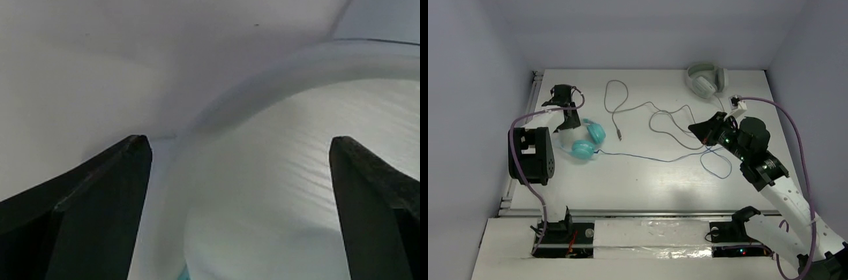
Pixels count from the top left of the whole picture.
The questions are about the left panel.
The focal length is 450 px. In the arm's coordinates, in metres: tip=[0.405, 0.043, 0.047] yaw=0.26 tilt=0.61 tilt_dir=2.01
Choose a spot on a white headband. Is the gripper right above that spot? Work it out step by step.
White headband: pixel (390, 60)
Spot straight below the gripper: (249, 114)
Gap right in the picture ≈ 0.052 m
Gap up in the picture ≈ 0.024 m
Picture right, in the arm's axes = (cos(yaw), sin(yaw)) = (cos(0.26), sin(0.26)) = (0.966, 0.257)
Picture up, in the arm's axes = (-sin(yaw), cos(yaw)) = (-0.257, 0.966)
Move = gap right × picture right + gap up × picture up = 0.052 × (0.966, 0.257) + 0.024 × (-0.257, 0.966) = (0.044, 0.037) m
Target = tip + move = (0.405, 0.043) + (0.044, 0.037) = (0.449, 0.080) m
Distance to move = √(0.044² + 0.037²) = 0.057 m
Lined up (within 0.02 m)? 0.057 ≥ 0.02, so no
